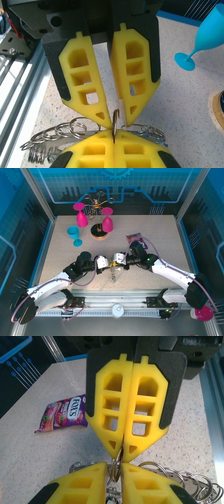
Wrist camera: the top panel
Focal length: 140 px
Question: Do the fingers need to come up or go down in the wrist cam's view to aim at the blue goblet near x=206, y=31?
Answer: up

Question: left or right of the jaws: the blue goblet near x=206, y=31
Answer: right

Question: fingertips to the blue goblet near x=206, y=31, forward component along the gripper's pointing direction only? A rough figure will do.
Answer: 287 mm

